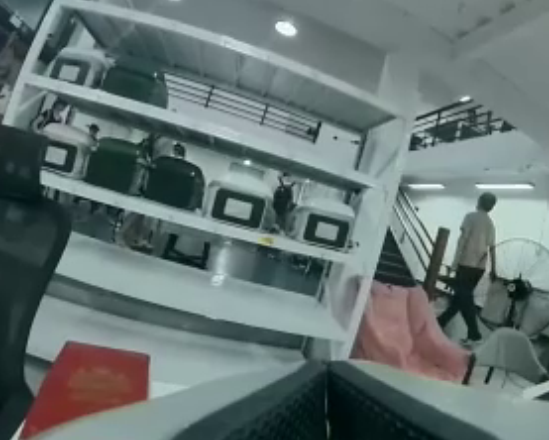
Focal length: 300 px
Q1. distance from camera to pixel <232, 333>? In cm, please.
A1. 212cm

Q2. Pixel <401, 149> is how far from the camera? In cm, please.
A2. 154cm

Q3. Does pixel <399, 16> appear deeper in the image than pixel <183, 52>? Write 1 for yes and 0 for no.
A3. 1

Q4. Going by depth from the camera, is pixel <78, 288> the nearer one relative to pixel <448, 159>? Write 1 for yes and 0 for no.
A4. 1

